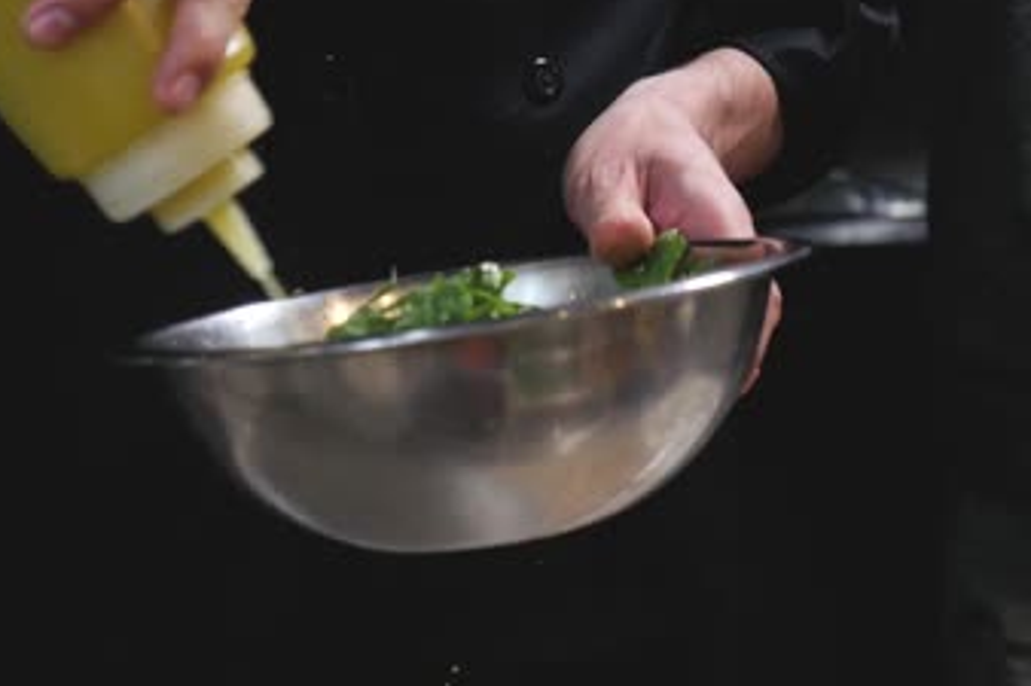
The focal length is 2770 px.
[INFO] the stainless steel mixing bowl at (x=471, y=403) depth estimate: 0.927 m.
